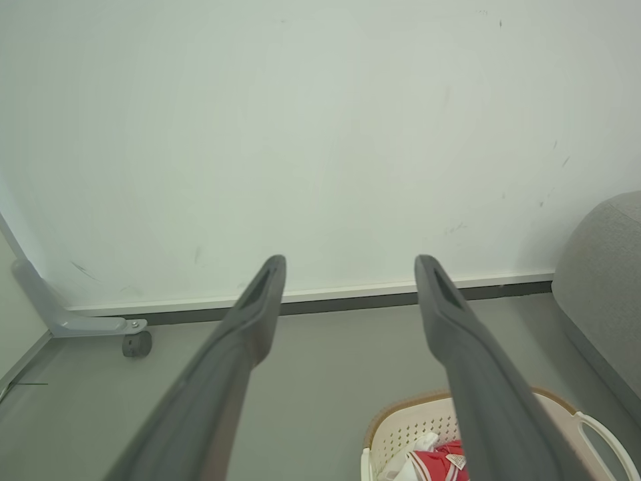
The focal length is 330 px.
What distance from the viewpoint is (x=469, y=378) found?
69 millimetres

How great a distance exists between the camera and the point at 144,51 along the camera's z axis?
0.54 metres

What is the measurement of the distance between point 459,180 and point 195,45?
0.53 metres

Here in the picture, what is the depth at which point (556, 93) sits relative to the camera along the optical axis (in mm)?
555

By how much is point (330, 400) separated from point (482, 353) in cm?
58.8

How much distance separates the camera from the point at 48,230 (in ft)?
2.26

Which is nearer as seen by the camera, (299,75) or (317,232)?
(299,75)

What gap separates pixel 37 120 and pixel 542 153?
0.94m

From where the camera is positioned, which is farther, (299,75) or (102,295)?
(102,295)

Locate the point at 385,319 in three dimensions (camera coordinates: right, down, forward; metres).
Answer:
(0.158, 0.189, 0.751)

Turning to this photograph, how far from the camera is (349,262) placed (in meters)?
0.73

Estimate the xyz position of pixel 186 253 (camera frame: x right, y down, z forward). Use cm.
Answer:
(-28.5, 2.8, 71.4)

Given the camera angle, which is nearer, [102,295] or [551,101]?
[551,101]

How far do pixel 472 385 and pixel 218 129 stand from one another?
24.30 inches

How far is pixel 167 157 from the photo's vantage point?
0.62 m

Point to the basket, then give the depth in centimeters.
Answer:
(407,428), 43.6 centimeters

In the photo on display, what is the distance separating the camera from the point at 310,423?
0.56 m

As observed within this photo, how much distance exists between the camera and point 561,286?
0.58m
